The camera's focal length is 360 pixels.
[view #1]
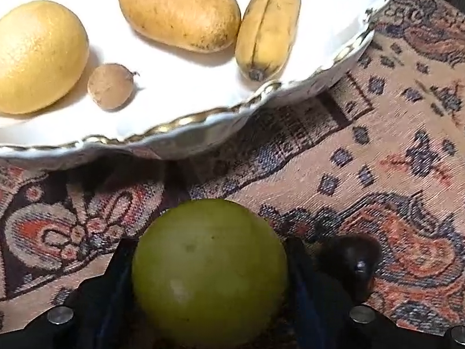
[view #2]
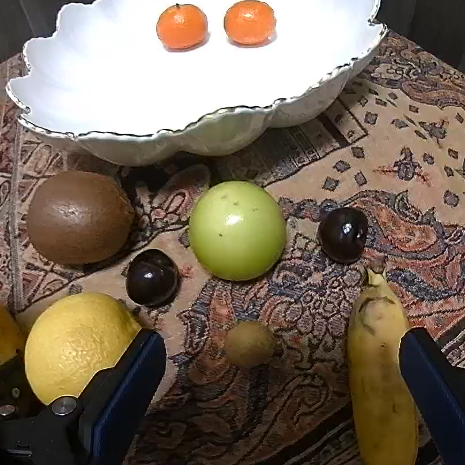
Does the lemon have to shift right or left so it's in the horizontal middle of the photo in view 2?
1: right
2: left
1: right

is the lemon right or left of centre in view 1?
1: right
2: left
2: left

